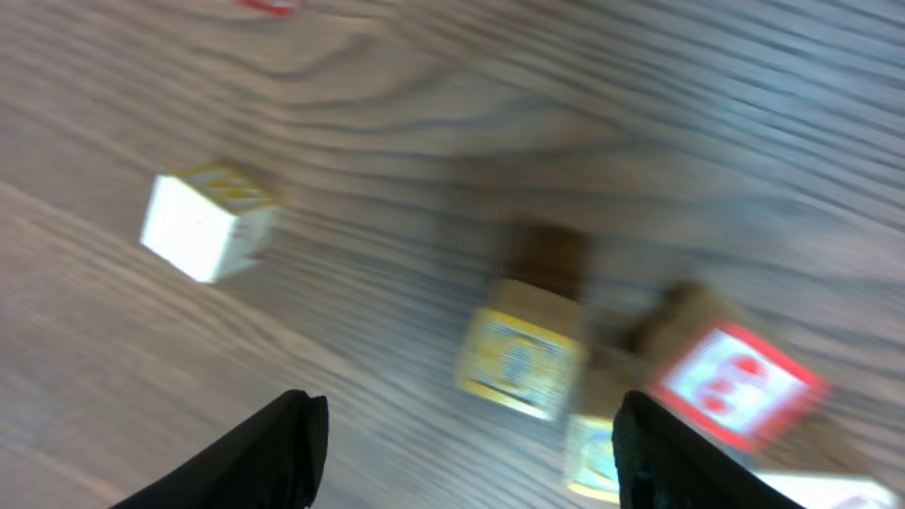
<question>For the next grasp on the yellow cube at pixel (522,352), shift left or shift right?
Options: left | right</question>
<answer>right</answer>
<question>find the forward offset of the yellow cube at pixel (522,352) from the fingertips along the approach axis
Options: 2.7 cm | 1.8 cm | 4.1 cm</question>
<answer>4.1 cm</answer>
